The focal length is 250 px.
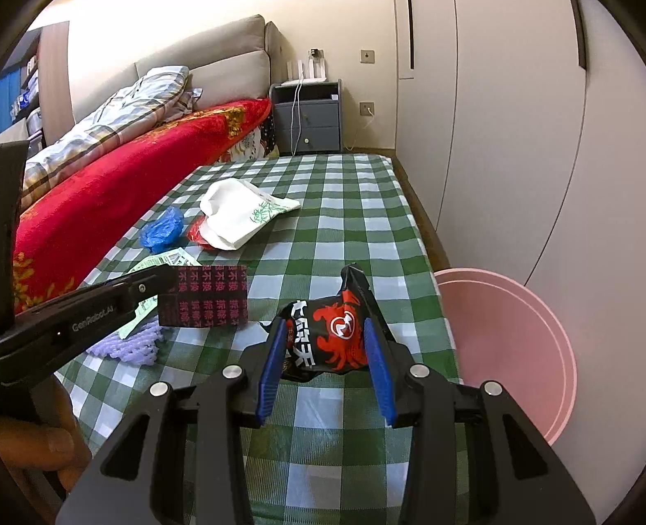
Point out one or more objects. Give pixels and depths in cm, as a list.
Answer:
- pink bin (510,343): 27.5 cm

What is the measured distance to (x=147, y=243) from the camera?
0.948 feet

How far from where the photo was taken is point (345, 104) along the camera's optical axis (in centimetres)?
129.9

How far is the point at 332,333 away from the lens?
0.11 metres

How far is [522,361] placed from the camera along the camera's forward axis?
0.817 ft

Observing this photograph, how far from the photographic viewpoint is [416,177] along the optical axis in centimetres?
97.4

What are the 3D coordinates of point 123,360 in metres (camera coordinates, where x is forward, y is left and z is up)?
(0.167, 0.186, -0.091)

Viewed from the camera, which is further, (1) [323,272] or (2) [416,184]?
(2) [416,184]

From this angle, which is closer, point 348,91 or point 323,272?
point 323,272

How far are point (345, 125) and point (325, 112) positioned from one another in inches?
15.36

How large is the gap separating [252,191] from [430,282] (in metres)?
0.23

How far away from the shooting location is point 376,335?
3.82 inches

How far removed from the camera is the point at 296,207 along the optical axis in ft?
1.15

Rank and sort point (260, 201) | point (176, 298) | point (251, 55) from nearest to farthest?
1. point (176, 298)
2. point (260, 201)
3. point (251, 55)

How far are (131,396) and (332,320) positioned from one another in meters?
0.19

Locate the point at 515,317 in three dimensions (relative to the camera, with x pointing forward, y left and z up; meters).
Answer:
(0.266, -0.265, -0.075)

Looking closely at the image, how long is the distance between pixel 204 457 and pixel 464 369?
0.45 m

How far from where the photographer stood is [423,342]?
7.30 inches
